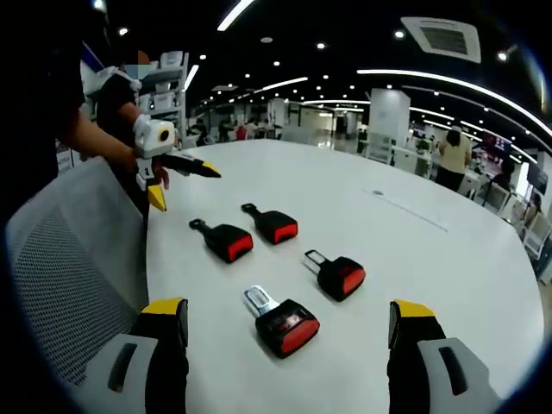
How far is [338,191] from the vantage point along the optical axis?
1.740 feet

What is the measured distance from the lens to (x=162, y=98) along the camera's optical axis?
1582mm

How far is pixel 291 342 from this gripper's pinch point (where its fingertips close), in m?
0.055

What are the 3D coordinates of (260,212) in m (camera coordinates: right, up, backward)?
(-0.043, 0.004, -0.369)

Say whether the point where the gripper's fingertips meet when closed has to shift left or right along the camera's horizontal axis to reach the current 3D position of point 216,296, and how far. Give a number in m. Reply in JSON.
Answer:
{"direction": "left", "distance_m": 0.085}

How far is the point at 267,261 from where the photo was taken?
0.859ft

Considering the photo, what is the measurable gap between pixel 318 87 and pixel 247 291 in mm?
6949

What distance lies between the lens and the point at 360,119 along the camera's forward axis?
17.320 ft

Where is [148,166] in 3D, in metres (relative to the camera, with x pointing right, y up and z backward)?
(-0.239, 0.086, -0.257)

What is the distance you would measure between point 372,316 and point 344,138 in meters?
6.181

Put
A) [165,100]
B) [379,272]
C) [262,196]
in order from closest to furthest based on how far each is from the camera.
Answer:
1. [379,272]
2. [262,196]
3. [165,100]

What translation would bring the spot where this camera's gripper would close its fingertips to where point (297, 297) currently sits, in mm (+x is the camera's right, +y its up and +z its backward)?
(15, -38, -82)

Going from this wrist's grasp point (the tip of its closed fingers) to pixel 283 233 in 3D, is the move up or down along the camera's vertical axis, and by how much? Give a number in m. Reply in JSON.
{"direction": "up", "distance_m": 0.032}

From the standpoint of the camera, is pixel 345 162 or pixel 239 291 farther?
pixel 345 162

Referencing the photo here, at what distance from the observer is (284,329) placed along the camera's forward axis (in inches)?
5.59

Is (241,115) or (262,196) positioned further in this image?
(241,115)

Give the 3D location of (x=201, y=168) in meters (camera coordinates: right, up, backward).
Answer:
(-0.162, 0.092, -0.334)

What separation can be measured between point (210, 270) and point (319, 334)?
0.167 m

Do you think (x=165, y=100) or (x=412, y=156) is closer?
(x=165, y=100)

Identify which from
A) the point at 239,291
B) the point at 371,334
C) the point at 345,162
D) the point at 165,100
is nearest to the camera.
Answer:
the point at 371,334

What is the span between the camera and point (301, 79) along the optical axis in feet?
15.397

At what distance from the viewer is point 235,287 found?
8.48 inches

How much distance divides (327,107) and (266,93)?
2.210m

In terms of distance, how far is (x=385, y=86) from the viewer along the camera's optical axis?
3656mm

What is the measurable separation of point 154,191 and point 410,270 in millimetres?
452

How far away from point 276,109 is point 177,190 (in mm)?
6268

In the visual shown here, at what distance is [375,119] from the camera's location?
4.087 metres
